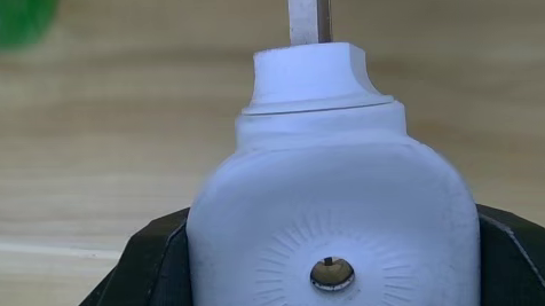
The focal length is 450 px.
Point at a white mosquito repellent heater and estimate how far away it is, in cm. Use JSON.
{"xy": [332, 281], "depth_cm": 8.9}
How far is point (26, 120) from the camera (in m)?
0.170
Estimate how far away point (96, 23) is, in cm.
16.1
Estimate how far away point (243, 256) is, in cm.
8.6
